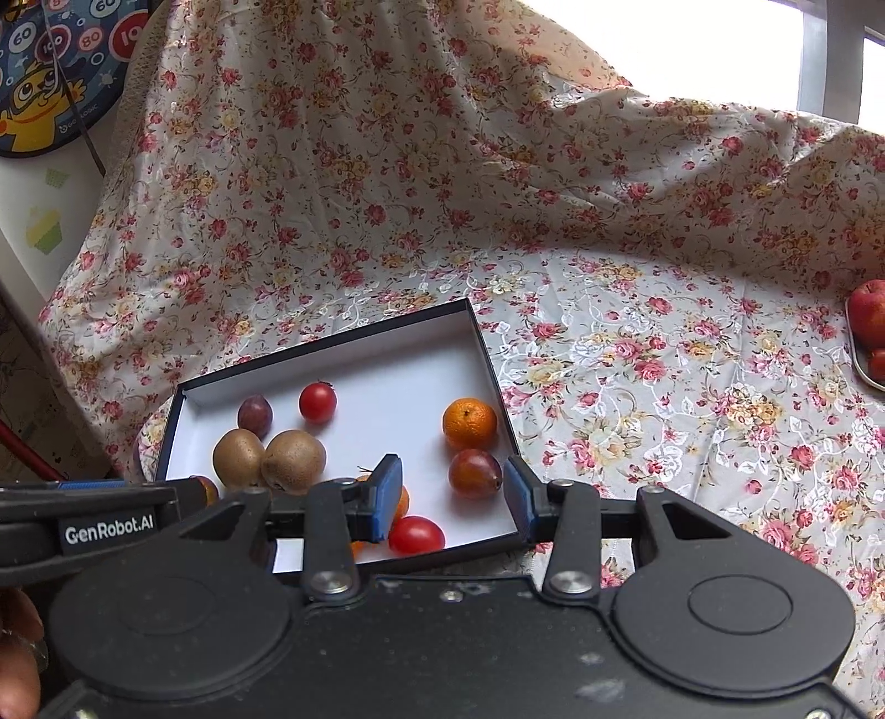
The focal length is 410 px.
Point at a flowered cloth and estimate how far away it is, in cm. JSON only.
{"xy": [330, 166], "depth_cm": 45.5}
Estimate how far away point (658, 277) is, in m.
0.409
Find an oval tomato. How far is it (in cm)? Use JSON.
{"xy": [413, 535], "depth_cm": 24.8}
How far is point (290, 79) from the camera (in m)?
0.394
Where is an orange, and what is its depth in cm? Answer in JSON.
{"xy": [468, 420], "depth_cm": 29.5}
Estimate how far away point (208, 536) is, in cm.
6.9
